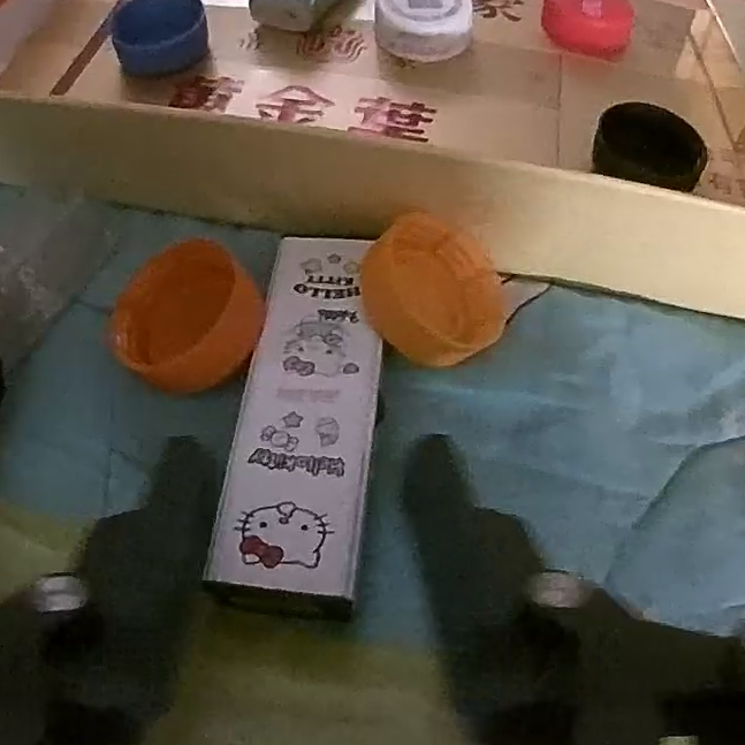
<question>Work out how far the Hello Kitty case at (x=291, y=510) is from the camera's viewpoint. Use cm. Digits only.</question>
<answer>11.3</answer>
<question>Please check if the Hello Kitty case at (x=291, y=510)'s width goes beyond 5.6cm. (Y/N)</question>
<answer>N</answer>
